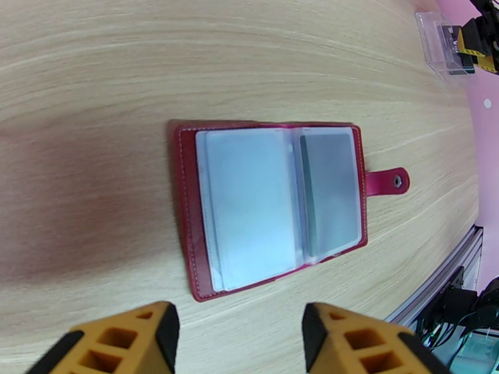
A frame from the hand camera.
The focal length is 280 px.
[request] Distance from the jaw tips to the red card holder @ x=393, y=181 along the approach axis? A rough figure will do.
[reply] The red card holder @ x=393, y=181: 5 inches.
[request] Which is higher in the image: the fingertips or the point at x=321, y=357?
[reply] In the image, the fingertips appear higher than the point at x=321, y=357.
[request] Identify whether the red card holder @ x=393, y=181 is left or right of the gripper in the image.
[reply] It's right for the red card holder @ x=393, y=181.
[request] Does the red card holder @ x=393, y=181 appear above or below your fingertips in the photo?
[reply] The red card holder @ x=393, y=181 appears above the fingertips in the photo.
